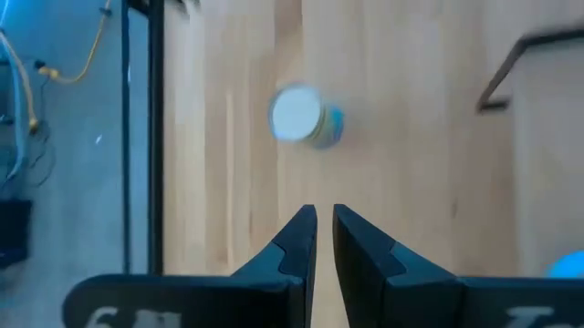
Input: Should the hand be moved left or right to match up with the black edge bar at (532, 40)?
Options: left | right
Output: right
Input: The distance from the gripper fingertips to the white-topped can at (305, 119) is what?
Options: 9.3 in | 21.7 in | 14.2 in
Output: 9.3 in
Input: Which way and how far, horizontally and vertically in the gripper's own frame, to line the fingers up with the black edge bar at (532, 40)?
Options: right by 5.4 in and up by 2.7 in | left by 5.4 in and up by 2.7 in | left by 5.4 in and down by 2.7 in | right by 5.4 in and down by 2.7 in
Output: right by 5.4 in and up by 2.7 in
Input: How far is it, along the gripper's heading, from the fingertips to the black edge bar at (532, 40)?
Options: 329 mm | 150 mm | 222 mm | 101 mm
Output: 101 mm
